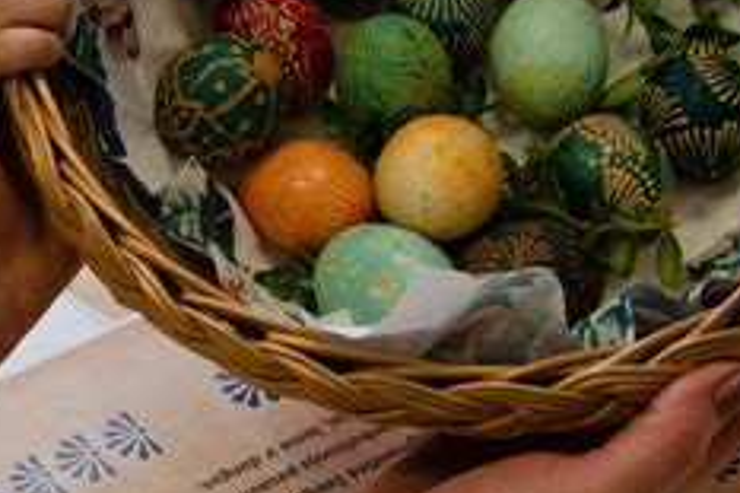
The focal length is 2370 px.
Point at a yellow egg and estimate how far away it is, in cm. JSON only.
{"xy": [439, 176], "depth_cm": 88.8}
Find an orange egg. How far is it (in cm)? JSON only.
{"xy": [306, 195], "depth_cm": 90.0}
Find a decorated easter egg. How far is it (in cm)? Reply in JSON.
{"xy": [547, 55], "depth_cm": 93.1}
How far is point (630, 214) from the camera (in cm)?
88.8
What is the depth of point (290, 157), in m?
0.914
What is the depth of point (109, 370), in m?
0.903
